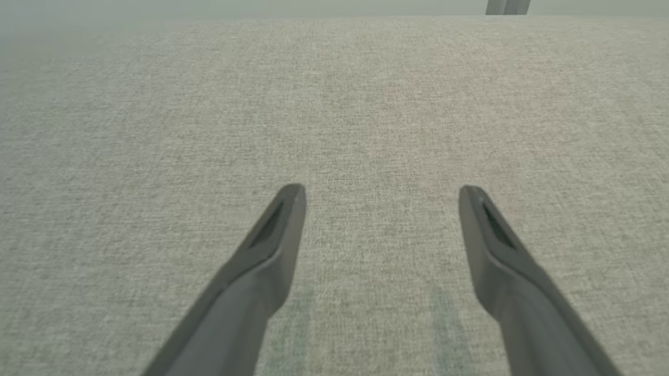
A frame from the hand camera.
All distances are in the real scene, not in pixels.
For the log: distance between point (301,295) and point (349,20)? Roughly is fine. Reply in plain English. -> In the real scene, point (301,295) and point (349,20) are separated by 9 in, point to point.
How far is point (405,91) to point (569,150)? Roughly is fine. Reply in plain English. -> Measured in 3D, the distance from point (405,91) to point (569,150) is 4 in.
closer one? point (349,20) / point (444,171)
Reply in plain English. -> In this photo, of point (349,20) and point (444,171), the one closer to the camera is point (444,171).
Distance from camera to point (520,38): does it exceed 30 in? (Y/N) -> N
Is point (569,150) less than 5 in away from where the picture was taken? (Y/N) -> N
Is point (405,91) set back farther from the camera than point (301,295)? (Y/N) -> Y
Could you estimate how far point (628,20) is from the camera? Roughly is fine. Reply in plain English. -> The distance from the camera to point (628,20) comes out to 11 in.
